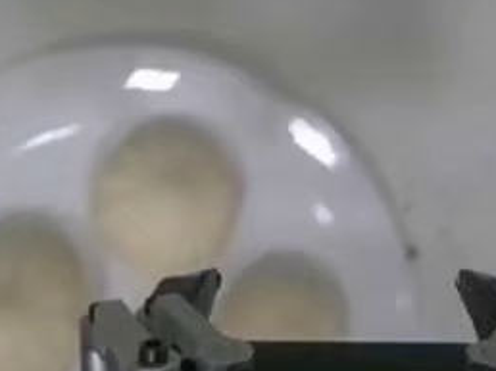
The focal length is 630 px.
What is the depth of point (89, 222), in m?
0.33
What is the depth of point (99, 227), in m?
0.33
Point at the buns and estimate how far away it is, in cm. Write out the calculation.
Location: (162, 195)
Endpoints: (119, 253), (220, 145)
Span in pixels = √((220 − 119)² + (253 − 145)²) = 148 px
Actual span ≈ 7.9 cm
Depth = focal length × actual span ÷ span in pixels = 630 × 7.9 ÷ 148 = 33.6 cm
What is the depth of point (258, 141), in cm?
35.9
